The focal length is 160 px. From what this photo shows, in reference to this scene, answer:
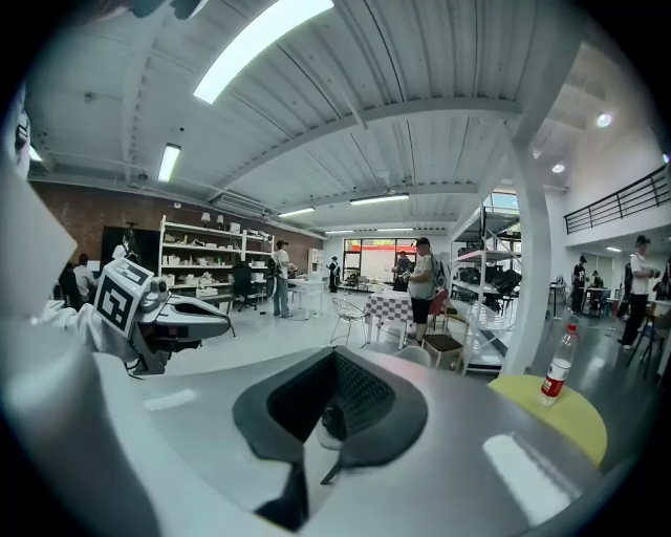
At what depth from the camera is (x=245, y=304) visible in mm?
3638

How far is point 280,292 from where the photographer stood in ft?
10.53

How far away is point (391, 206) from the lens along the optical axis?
3950 mm

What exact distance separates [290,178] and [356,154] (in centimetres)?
144.6

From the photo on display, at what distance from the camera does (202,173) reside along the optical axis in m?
2.25

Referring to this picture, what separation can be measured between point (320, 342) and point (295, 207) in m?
3.44

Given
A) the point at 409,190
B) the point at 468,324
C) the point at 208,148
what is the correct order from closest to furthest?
the point at 468,324
the point at 208,148
the point at 409,190

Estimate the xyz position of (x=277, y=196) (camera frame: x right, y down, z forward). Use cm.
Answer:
(-149.7, -182.0, 366.7)

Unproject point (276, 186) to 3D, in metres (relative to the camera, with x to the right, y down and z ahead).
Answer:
(-1.317, -1.803, 3.113)

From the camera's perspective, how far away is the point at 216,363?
143.2 cm

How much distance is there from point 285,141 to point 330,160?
777 millimetres

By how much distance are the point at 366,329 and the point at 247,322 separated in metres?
2.27

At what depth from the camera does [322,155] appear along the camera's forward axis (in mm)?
2139

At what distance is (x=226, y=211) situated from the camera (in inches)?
147.20

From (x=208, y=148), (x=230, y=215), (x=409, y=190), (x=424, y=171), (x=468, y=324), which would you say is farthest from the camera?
(x=230, y=215)

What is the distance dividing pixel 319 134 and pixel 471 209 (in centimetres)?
361.7

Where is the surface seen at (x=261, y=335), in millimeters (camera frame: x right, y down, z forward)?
(-1224, 1092, 2335)

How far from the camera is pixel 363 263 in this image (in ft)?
17.75

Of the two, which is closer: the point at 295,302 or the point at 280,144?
the point at 280,144

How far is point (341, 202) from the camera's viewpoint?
11.568 feet

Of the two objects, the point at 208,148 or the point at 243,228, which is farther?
the point at 243,228

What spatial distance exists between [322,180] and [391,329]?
321.6 centimetres

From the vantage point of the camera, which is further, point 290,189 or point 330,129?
point 290,189
